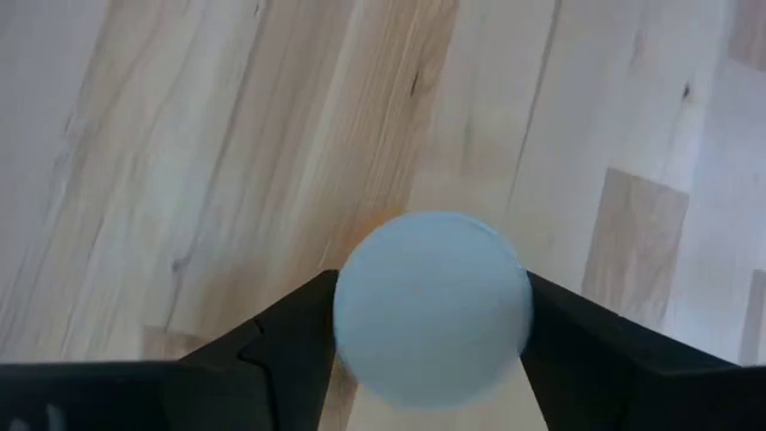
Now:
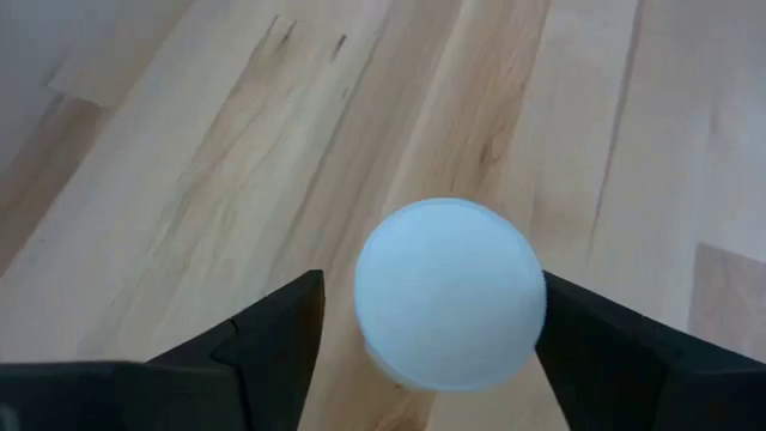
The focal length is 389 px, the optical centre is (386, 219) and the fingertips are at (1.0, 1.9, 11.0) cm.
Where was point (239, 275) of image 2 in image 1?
[163, 231]
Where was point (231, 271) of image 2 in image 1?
[154, 226]
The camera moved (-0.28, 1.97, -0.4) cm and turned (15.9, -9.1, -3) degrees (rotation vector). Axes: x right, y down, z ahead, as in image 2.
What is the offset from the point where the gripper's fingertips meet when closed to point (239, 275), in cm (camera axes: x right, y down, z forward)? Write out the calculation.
Same point in image 1: (163, 231)
Lens distortion: small
With the camera's turn undone = (163, 231) rotated by (-15.9, 9.1, 3) degrees = (229, 328)
Disparity in y = 328 − 275 = 53 px
Pixels from centre = 328 − 219 = 109 px
Depth = (focal length × move down − pixels from centre × move ahead) ÷ disparity = (389 × 1.97 − 109 × (-0.4)) ÷ 53 = (766.33 − (-43.6)) ÷ 53 = 809.93 ÷ 53 = 15.3 cm
Right of the camera = (x − centre x) × depth ÷ focal length = (239 − 386) × 15.3 ÷ 389 = -5.8 cm
Down from the camera = (y − centre y) × depth ÷ focal length = (275 − 219) × 15.3 ÷ 389 = 2.2 cm
From the fingertips = (right, down, depth) − fingertips = (-5.8, 2.2, 15.3) − (1.0, 1.9, 11.0) = (-6.8, 0.3, 4.3) cm
Between the fingers? no
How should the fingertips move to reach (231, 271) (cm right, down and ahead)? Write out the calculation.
Same point in image 1: (154, 226)
Lens distortion: small
With the camera's turn undone = (154, 226) rotated by (-15.9, 9.1, 3) degrees = (221, 322)
Disparity in y = 322 − 271 = 51 px
Pixels from centre = 322 − 219 = 103 px
Depth = (focal length × move down − pixels from centre × move ahead) ÷ disparity = (389 × 1.97 − 103 × (-0.4)) ÷ 51 = (766.33 − (-41.2)) ÷ 51 = 807.53 ÷ 51 = 15.8 cm
Right of the camera = (x − centre x) × depth ÷ focal length = (231 − 386) × 15.8 ÷ 389 = -6.3 cm
Down from the camera = (y − centre y) × depth ÷ focal length = (271 − 219) × 15.8 ÷ 389 = 2.1 cm
From the fingertips = (right, down, depth) − fingertips = (-6.3, 2.1, 15.8) − (1.0, 1.9, 11.0) = (-7.3, 0.2, 4.8) cm
Between the fingers? no
